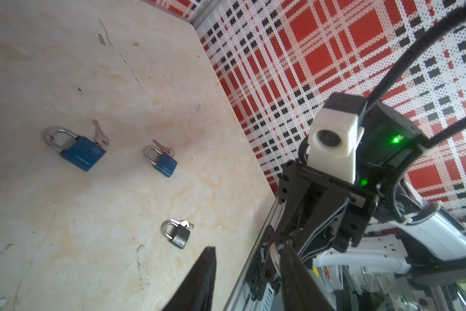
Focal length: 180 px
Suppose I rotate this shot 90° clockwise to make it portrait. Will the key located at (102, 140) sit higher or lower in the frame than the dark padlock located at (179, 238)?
Higher
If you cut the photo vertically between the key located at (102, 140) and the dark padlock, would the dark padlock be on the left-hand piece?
No
